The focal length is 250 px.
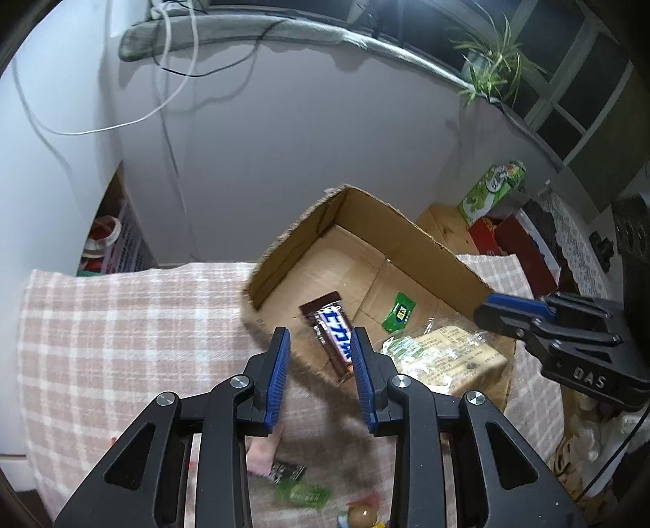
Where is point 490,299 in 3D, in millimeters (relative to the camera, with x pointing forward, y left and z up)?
(144, -118, -21)

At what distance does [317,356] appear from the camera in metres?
0.210

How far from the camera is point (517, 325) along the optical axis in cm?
11.4

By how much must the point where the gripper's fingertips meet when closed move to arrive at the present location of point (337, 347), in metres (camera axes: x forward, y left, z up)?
(0.065, -0.014, -0.028)

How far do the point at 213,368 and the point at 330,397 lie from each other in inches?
4.07

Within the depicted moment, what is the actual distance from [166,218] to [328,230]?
60.3 cm

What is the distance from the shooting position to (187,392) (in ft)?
0.551

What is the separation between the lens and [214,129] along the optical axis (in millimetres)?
449

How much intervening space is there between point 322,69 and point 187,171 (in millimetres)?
394

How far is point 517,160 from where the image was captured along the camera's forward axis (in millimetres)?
627

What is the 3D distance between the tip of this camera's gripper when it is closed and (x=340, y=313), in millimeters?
81

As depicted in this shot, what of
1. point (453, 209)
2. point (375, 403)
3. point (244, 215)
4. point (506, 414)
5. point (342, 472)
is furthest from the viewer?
point (453, 209)

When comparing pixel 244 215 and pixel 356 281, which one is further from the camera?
pixel 244 215

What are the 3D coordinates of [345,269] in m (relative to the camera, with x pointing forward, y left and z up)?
(0.262, -0.026, 0.001)

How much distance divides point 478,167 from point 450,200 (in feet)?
0.586

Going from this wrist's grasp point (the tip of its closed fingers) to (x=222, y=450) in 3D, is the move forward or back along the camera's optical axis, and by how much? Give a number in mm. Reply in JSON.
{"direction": "back", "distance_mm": 82}

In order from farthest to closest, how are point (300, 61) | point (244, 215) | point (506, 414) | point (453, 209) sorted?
point (453, 209) → point (244, 215) → point (300, 61) → point (506, 414)

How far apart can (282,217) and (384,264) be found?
0.533 meters

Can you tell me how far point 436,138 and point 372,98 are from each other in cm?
23.4

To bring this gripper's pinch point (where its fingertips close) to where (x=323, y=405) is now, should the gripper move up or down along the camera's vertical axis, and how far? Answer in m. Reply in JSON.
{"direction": "down", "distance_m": 0.083}

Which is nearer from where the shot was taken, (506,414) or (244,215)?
(506,414)

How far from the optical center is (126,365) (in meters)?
0.158

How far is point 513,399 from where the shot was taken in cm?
24.0

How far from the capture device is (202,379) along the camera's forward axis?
0.583ft

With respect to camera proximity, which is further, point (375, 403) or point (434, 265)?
point (434, 265)

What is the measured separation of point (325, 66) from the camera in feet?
1.213

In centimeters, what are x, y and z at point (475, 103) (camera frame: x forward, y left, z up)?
(45.3, -40.7, 43.8)
